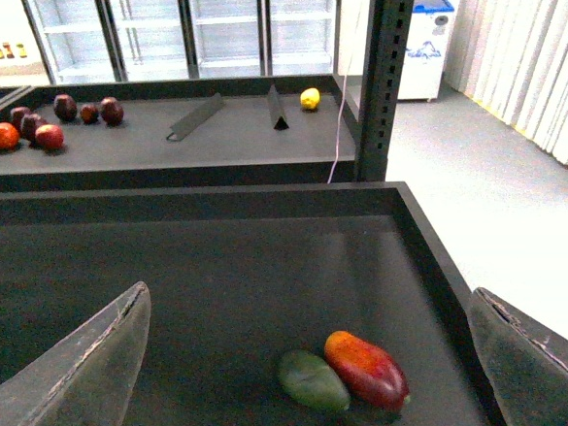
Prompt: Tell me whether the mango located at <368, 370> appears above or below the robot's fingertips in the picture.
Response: Below

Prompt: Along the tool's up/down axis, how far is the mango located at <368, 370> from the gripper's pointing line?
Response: 334 millimeters down

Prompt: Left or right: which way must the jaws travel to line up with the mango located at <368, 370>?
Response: Right

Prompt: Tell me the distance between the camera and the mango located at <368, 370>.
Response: 472 millimeters

